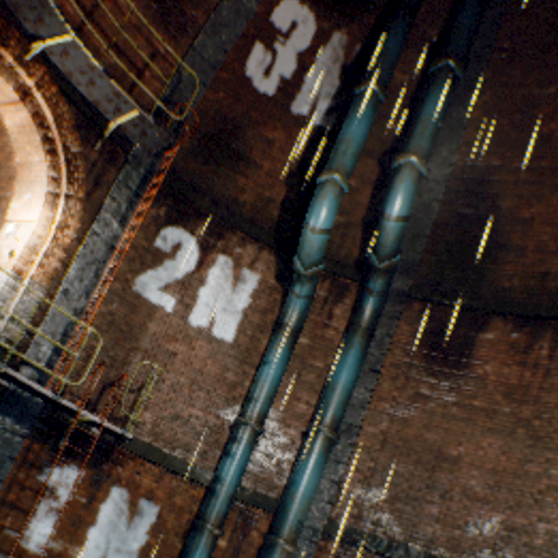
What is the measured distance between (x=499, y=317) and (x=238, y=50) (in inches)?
287

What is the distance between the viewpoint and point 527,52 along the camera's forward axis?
14.8m

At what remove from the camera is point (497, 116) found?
14.9 m

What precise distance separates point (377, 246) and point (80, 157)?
5478 millimetres

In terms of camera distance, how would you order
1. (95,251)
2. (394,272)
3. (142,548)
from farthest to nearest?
(394,272) → (95,251) → (142,548)

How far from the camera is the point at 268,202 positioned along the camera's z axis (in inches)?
574

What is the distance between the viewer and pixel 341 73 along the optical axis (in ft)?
50.2

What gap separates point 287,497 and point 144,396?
318 cm

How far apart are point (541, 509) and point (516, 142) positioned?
7308 mm

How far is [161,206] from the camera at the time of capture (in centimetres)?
1348

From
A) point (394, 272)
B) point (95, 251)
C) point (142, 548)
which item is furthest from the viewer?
point (394, 272)

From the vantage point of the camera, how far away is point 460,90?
49.1 ft

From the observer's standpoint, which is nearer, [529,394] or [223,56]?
[529,394]

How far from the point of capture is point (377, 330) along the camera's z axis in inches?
533

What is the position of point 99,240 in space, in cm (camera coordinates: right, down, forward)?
(-328, -62, 1236)

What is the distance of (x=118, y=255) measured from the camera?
12550 mm

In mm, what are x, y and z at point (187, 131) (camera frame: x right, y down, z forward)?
(-1899, -2781, 14125)

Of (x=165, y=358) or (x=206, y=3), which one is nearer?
(x=165, y=358)

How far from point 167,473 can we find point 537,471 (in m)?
6.28

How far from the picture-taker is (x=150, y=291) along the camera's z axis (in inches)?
509

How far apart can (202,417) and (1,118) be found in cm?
688

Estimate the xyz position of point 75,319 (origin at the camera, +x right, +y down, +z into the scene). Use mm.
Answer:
(-3300, 691, 10782)
